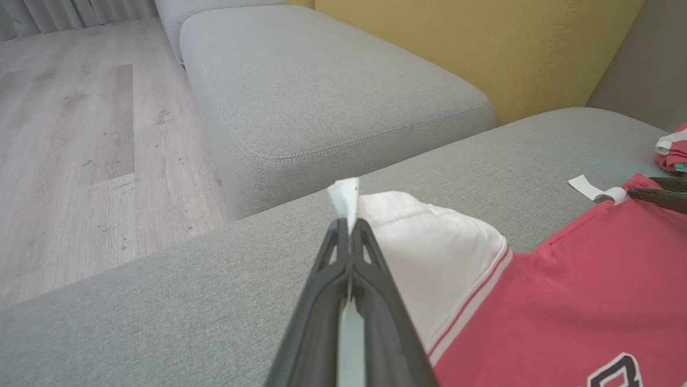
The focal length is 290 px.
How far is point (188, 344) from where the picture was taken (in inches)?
7.42

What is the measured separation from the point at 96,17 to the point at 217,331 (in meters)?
3.401

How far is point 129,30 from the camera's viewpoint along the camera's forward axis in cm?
224.8

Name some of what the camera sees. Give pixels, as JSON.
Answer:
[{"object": "garment", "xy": [441, 256]}]

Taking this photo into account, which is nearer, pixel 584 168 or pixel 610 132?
pixel 584 168

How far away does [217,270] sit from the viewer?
23.9cm

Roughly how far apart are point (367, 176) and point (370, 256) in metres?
0.271

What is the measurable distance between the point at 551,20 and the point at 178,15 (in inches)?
55.53

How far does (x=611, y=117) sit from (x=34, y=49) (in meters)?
3.141

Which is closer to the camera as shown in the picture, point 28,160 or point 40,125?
point 28,160

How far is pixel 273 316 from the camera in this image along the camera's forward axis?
201mm

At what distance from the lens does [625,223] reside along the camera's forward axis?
0.259 m

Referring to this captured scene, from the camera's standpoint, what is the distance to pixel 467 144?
1.360 feet

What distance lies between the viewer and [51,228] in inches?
29.05

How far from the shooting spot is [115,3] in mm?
2422

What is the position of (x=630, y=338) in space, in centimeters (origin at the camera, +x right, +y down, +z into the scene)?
(19.8, 10.0, 18.0)

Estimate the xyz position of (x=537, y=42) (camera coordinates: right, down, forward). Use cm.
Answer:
(39.1, -30.4, 56.4)

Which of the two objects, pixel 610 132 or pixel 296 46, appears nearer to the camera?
pixel 610 132
